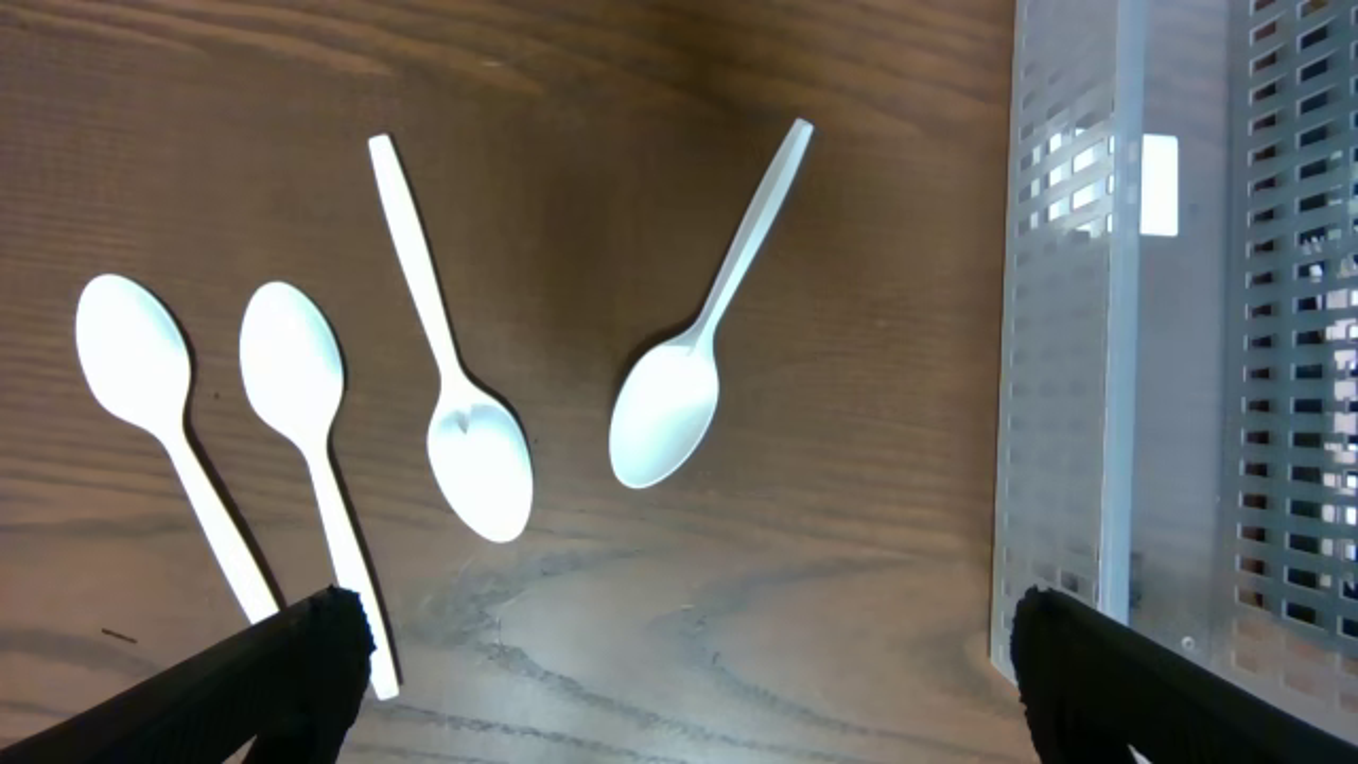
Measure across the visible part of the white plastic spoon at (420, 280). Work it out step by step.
Real size ≈ 17.1 cm
Endpoints: (373, 139), (507, 539)
Size in pixels = √((507 - 373)² + (539 - 139)²) = 422 px
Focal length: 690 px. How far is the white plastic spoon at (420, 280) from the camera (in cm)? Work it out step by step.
Distance = focal length × real size / size in pixels = 690 × 17.1 / 422 = 28.0 cm
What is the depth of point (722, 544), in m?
0.285
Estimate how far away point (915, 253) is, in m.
0.296
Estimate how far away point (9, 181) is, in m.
0.265
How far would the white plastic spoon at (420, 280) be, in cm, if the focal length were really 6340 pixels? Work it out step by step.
Distance = focal length × real size / size in pixels = 6340 × 17.1 / 422 = 256.9 cm
